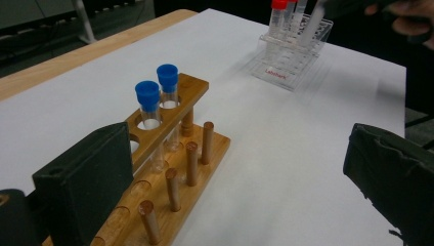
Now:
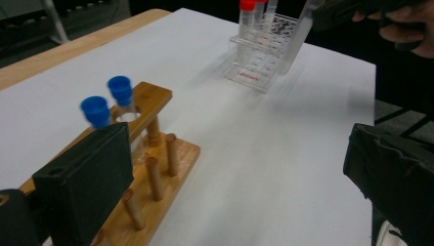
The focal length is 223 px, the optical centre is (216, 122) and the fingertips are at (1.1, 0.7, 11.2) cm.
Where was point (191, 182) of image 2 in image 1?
[222, 172]
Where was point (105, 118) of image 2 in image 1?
[155, 102]
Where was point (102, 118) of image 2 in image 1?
[152, 101]
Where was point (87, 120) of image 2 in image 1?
[138, 102]
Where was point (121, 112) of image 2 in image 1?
[164, 99]
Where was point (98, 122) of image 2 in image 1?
[148, 105]
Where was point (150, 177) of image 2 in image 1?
[189, 162]
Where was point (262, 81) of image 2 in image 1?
[289, 79]
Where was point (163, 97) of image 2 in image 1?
[201, 88]
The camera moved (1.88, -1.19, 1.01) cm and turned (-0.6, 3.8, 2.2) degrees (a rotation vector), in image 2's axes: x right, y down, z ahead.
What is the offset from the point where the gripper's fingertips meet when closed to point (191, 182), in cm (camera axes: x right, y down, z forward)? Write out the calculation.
Same point in image 1: (222, 172)
Lens distortion: small
Without the rotation = (222, 172) rotated by (0.6, -3.8, -2.2) degrees = (209, 170)
Parallax in x = 209 - 191 = 18 px
Pixels from centre = 209 - 216 = -7 px
Depth = (focal length · move right - pixels from centre · move ahead) / parallax = (223 · 1.88 - (-7) · 1.01) / 18 = (419.24 - (-7.07)) / 18 = 426.31 / 18 = 23.7 cm
Right of the camera = (x - centre x) · depth / focal length = (191 - 216) · 23.7 / 223 = -2.7 cm
Down from the camera = (y - centre y) · depth / focal length = (182 - 122) · 23.7 / 223 = 6.4 cm
From the fingertips = (right, down, depth) - fingertips = (-2.7, 6.4, 23.7) - (1.1, 0.7, 11.2) = (-3.8, 5.7, 12.5) cm
Between the fingers? no
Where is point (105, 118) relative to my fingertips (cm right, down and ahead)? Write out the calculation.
Same point in image 1: (155, 102)
Lens distortion: small
Without the rotation = (155, 102) rotated by (0.6, -3.8, -2.2) degrees = (138, 102)
Parallax in x = 138 - 105 = 33 px
Pixels from centre = 138 - 216 = -78 px
Depth = (focal length · move right - pixels from centre · move ahead) / parallax = (223 · 1.88 - (-78) · 1.01) / 33 = (419.24 - (-78.78)) / 33 = 498.02 / 33 = 15.1 cm
Right of the camera = (x - centre x) · depth / focal length = (105 - 216) · 15.1 / 223 = -7.5 cm
Down from the camera = (y - centre y) · depth / focal length = (118 - 122) · 15.1 / 223 = -0.3 cm
From the fingertips = (right, down, depth) - fingertips = (-7.5, -0.3, 15.1) - (1.1, 0.7, 11.2) = (-8.6, -1.0, 3.9) cm
Between the fingers? no
